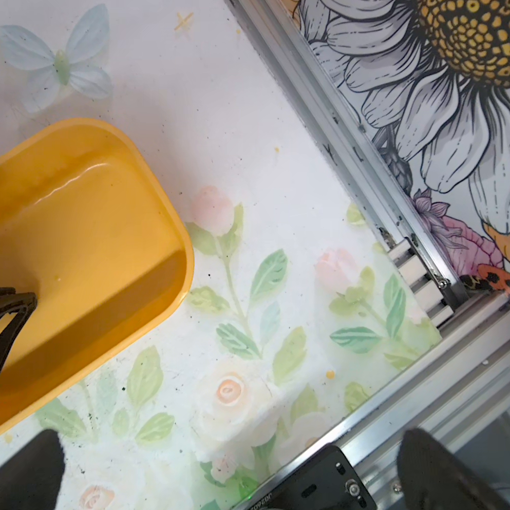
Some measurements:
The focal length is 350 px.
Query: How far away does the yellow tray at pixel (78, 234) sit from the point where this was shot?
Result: around 0.322 m
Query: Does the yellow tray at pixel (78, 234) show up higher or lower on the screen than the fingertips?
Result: higher
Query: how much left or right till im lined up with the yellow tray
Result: left 0.139 m
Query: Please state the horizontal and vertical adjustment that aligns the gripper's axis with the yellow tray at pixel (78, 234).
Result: left 0.139 m, then down 0.045 m
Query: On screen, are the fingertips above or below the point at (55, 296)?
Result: below
